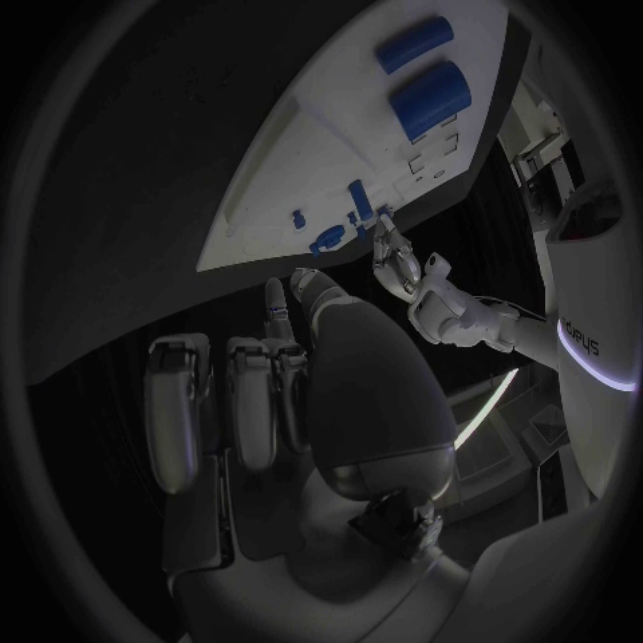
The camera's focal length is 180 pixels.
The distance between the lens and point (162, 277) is 7.4 inches.
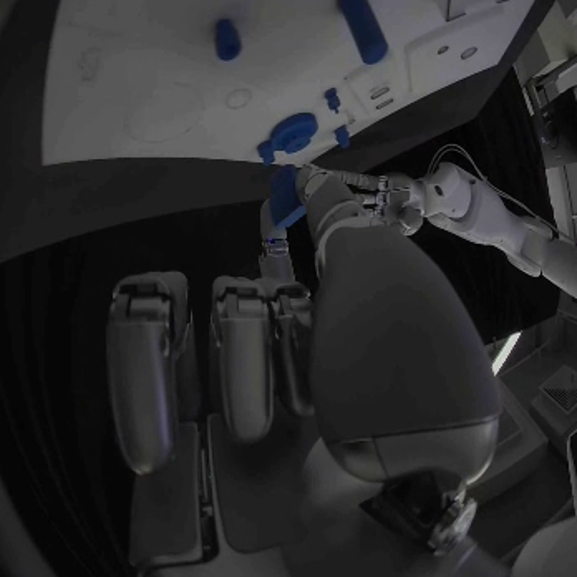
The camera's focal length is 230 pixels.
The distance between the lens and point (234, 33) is 3.2 inches.
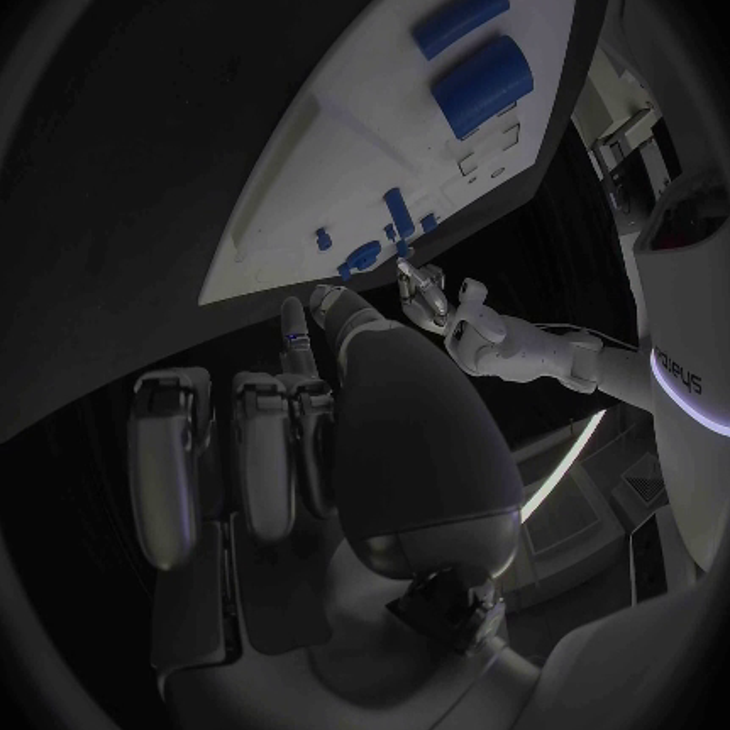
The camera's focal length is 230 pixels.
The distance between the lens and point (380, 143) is 5.1 inches.
